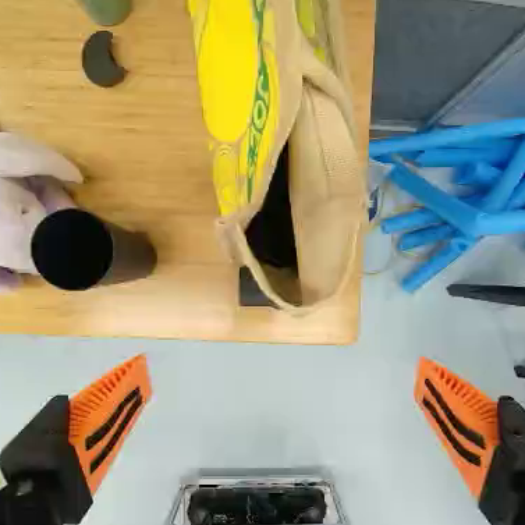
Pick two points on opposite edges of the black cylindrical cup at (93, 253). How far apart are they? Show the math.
Actual size ≈ 8.7 cm
Edge pixels: (93, 215), (93, 286)
Size in pixels = 286 − 215 = 71 px
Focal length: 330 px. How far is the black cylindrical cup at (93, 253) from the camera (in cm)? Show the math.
Distance = focal length × actual size / size in pixels = 330 × 8.7 / 71 = 40.4 cm
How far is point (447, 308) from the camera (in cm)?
125.2
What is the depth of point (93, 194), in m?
0.513
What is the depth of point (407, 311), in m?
1.243
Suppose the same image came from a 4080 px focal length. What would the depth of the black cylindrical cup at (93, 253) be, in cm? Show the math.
Distance = focal length × actual size / size in pixels = 4080 × 8.7 / 71 = 499.9 cm
